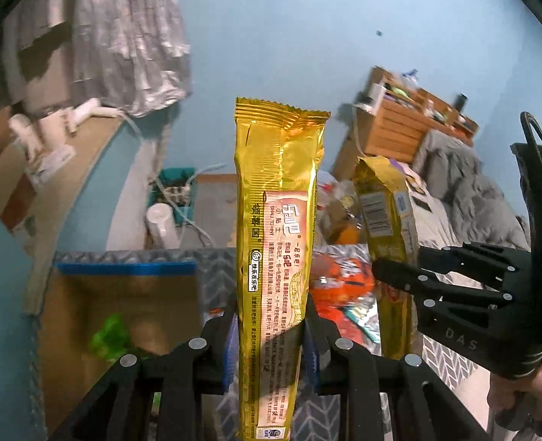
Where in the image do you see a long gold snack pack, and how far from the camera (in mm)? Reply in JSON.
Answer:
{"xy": [278, 227], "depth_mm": 94}

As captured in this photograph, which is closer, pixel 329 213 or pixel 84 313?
pixel 84 313

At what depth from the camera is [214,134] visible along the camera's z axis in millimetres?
1254

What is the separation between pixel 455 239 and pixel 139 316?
1.41 meters

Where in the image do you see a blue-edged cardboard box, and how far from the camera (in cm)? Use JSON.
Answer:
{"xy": [126, 268], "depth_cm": 24.8}

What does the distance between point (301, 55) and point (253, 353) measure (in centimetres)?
126.2

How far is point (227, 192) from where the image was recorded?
148.6 cm

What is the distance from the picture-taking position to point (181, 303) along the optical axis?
0.33m

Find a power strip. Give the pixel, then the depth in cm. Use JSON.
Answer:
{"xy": [173, 191], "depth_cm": 128.8}

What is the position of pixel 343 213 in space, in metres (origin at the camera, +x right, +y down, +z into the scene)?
(0.403, -0.045, 1.252)

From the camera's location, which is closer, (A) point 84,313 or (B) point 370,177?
(B) point 370,177

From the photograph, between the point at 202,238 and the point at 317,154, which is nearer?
the point at 317,154

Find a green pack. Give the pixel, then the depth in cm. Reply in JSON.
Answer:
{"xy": [113, 335], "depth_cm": 23.3}

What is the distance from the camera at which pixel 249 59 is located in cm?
94.7

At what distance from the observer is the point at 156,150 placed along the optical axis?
3.840ft

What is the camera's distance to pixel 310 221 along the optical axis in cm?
9.7

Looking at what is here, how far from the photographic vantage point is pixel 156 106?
29.05 inches

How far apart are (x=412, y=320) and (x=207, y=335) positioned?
156mm

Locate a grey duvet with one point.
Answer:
(471, 189)

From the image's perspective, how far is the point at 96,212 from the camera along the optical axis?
569 mm

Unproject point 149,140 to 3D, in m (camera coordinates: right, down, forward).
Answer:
(-0.669, -0.459, 1.121)

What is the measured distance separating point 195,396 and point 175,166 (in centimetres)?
148.8
